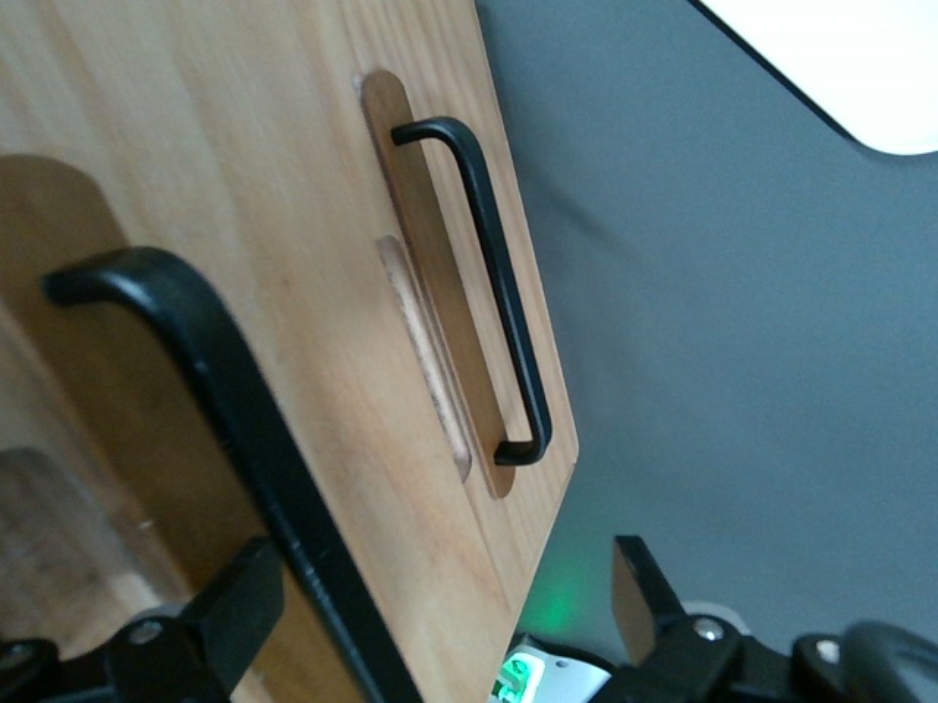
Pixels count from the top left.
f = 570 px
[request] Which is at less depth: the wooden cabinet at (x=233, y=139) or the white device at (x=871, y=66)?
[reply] The wooden cabinet
